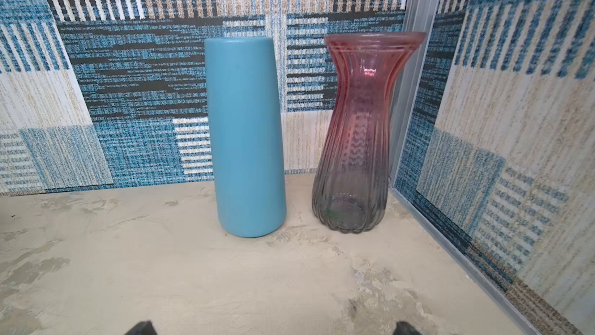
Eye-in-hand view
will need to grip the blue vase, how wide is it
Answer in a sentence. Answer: It's about 8.1 centimeters across.
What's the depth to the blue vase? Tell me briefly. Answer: 22.9 centimeters.
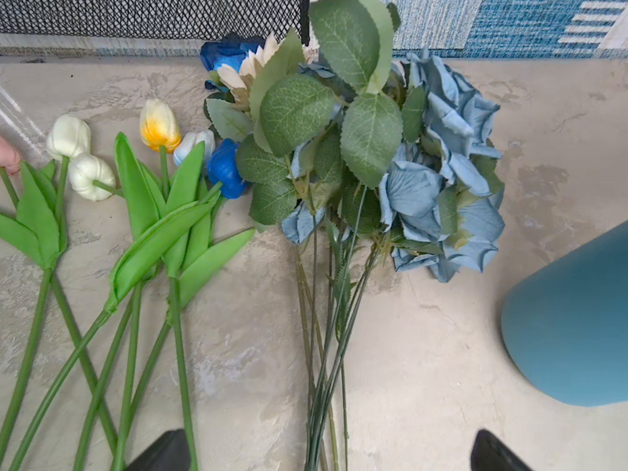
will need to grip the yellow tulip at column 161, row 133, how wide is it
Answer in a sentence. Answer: It's about 3.2 centimeters across.
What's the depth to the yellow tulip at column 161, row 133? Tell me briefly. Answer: 27.9 centimeters.
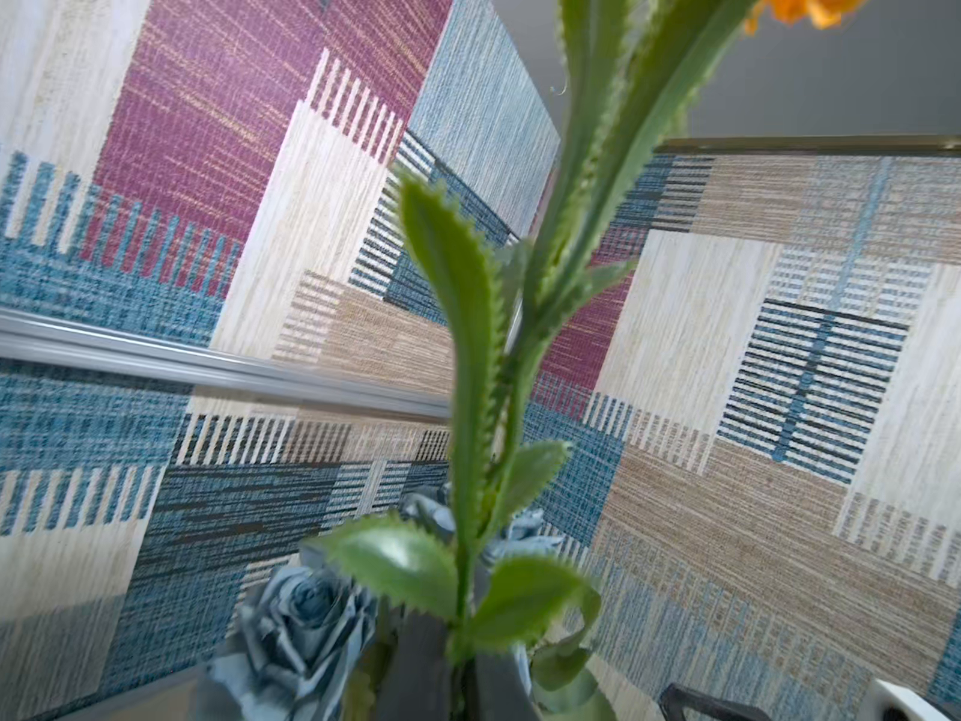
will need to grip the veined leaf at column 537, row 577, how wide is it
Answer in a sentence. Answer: It's about 1.2 centimeters across.
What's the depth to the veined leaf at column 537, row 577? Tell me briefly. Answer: 6.7 centimeters.
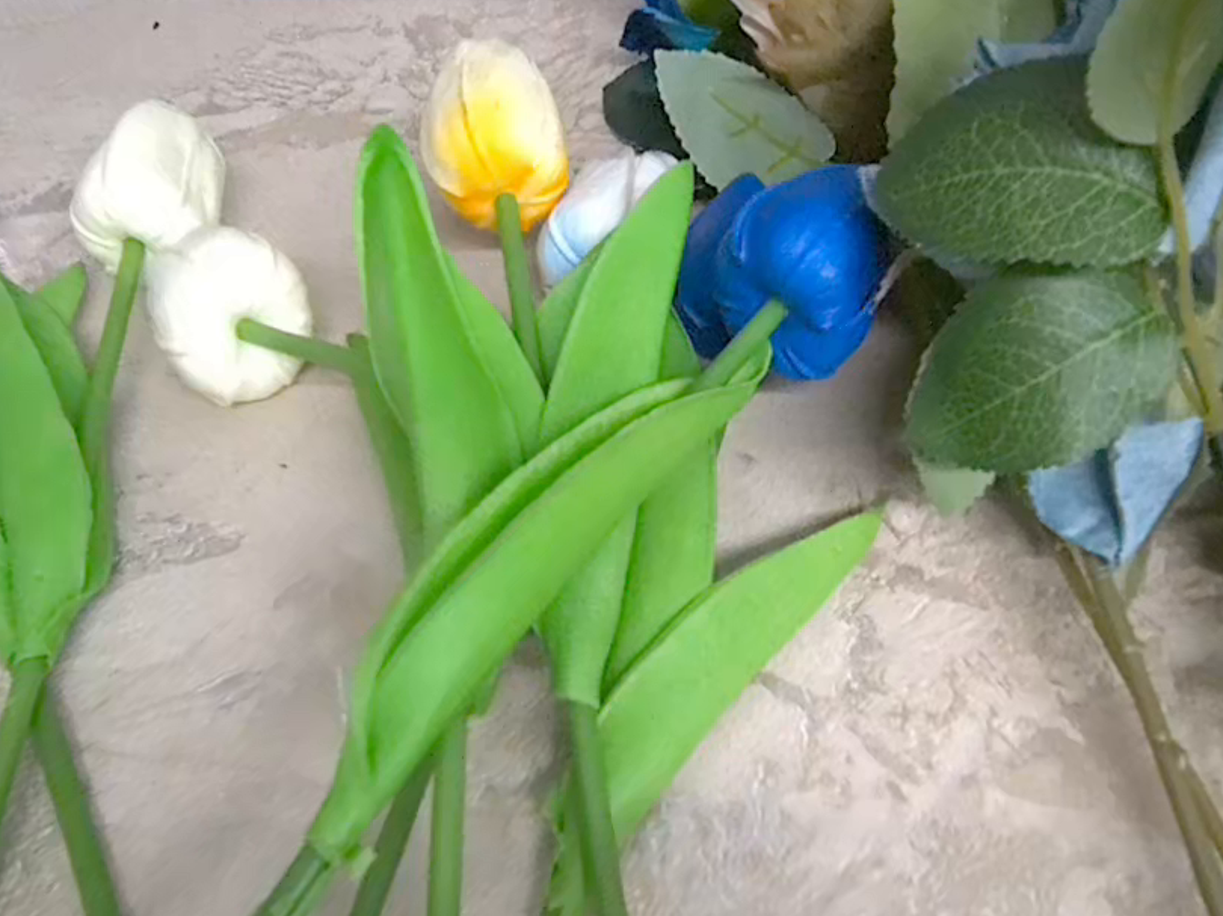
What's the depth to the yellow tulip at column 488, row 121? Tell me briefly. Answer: 23.1 centimeters.
